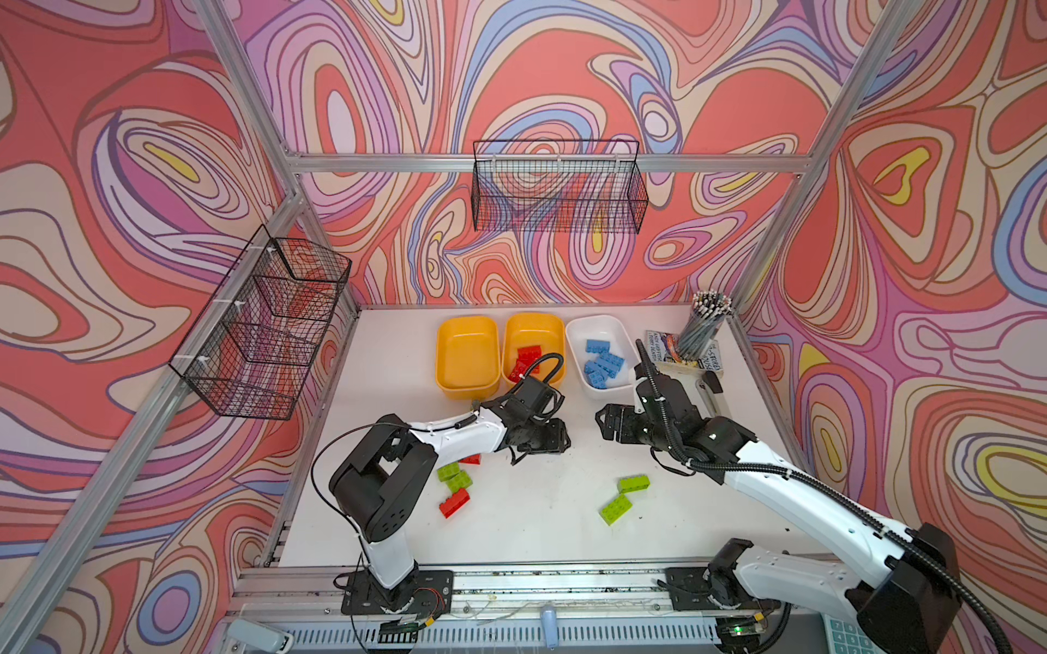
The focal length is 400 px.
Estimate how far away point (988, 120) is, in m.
0.580
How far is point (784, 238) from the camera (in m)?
1.067
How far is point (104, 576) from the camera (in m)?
0.522
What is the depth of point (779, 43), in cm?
78.0
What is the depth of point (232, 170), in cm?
77.7
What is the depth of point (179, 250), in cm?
65.2
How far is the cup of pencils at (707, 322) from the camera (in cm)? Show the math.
Physical size ~ 17.3 cm
Edges: (698, 354), (716, 290)
Size in the image = sqrt((716 - 698)**2 + (354 - 290)**2) = 66 px
Distance from the camera = focal length * physical size / size in the image = 400 * 17.3 / 66 = 104.8 cm
